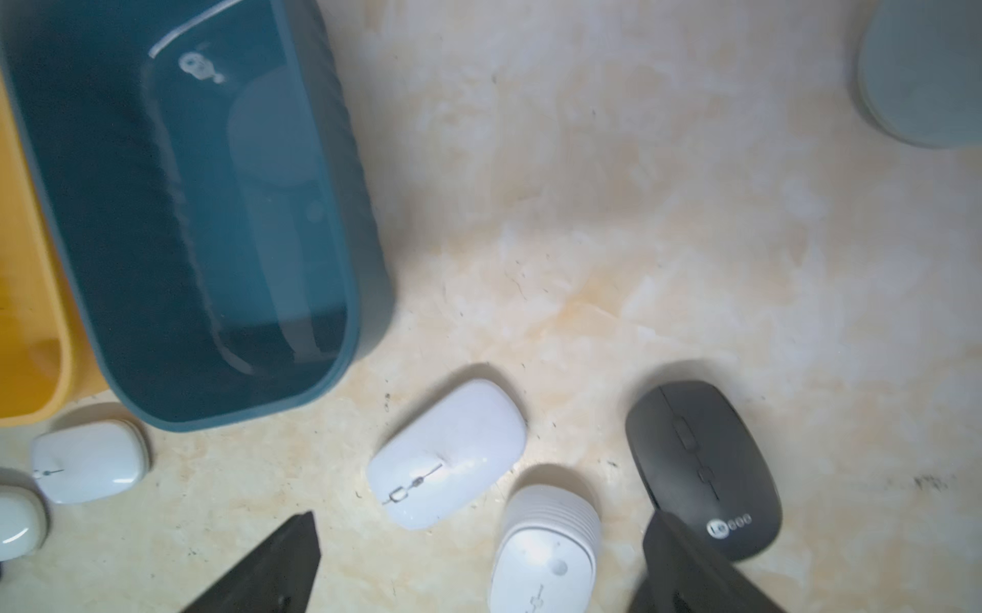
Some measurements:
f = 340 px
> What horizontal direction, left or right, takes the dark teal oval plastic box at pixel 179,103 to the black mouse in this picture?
Right.
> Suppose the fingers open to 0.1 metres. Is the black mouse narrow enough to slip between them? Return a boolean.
True
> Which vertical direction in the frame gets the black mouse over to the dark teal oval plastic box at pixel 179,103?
Up.
